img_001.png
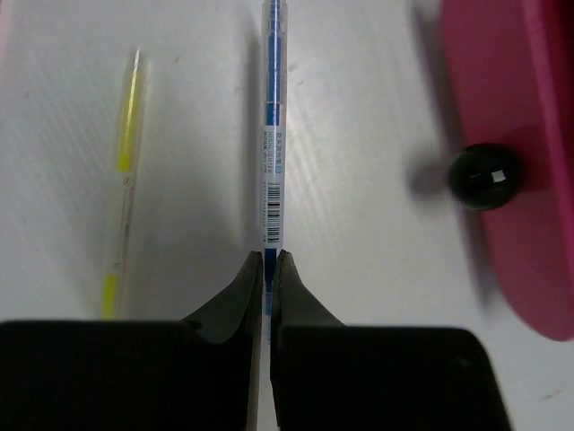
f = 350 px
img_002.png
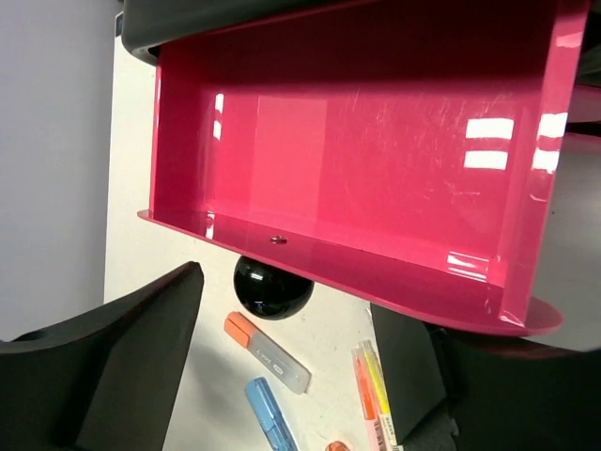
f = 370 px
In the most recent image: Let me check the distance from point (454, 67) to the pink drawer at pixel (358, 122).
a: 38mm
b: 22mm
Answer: a: 38mm
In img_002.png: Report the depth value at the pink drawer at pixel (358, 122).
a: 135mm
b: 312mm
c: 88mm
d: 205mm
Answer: a: 135mm
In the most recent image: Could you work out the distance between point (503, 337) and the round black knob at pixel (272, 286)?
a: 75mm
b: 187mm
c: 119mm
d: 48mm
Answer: a: 75mm
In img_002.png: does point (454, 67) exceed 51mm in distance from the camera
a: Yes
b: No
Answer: a: Yes
